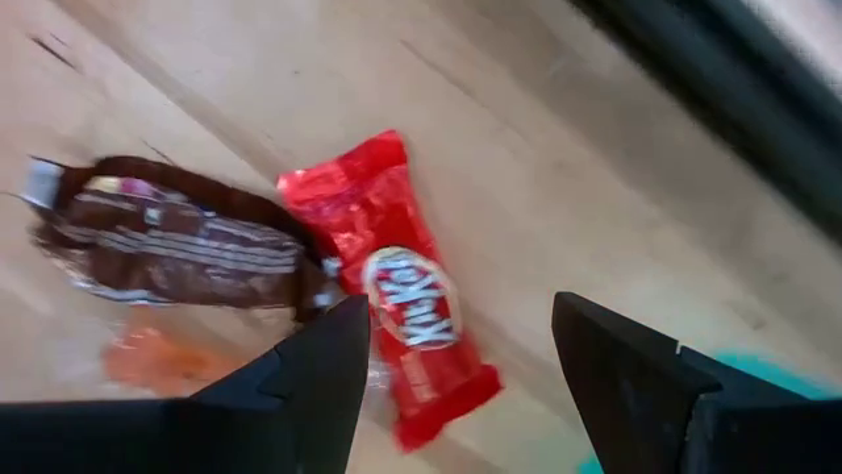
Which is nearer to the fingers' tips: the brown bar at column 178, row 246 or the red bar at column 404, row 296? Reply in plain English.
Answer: The red bar is closer.
